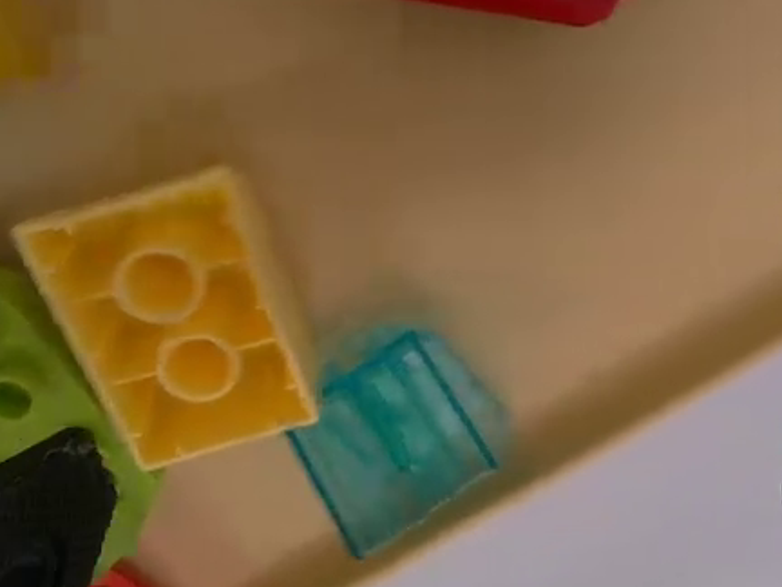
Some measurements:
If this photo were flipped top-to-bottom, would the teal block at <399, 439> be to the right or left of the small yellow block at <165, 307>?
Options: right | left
right
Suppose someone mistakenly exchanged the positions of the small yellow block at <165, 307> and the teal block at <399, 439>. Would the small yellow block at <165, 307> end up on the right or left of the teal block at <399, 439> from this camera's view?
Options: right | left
right
